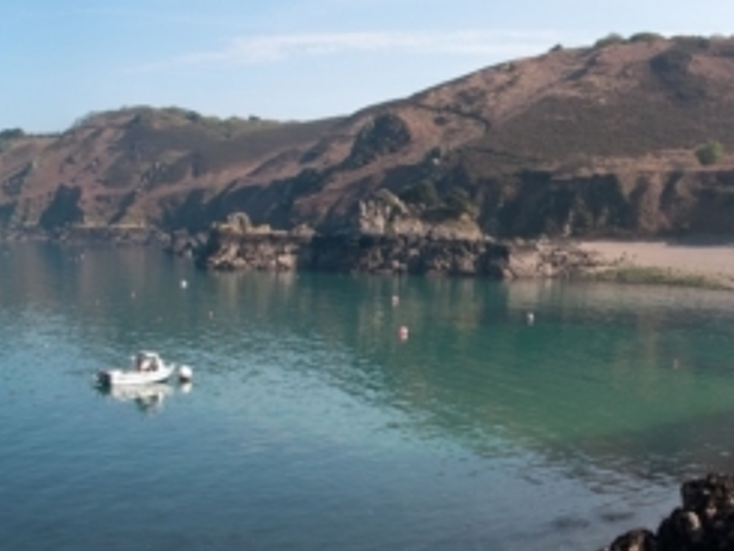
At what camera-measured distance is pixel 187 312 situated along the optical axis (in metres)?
69.5

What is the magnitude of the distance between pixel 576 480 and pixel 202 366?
818 inches

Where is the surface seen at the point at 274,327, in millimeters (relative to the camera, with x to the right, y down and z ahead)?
(-3602, 2049, 62117)

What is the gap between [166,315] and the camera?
67.9 metres

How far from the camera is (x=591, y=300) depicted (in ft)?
248

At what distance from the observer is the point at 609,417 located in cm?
3714

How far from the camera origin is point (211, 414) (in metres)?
38.2

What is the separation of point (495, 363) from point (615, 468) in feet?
62.5

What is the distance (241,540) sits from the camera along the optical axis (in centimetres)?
2471

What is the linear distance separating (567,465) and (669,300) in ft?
146

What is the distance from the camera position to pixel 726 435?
113 ft

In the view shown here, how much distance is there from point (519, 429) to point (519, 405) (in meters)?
3.96

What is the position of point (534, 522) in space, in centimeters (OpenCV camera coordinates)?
(274, 403, 2592)

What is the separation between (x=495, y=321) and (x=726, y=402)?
85.3ft

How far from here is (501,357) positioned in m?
51.3

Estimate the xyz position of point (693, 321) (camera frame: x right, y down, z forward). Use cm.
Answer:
(1297, 185, 6319)

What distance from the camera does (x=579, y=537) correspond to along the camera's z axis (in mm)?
24914
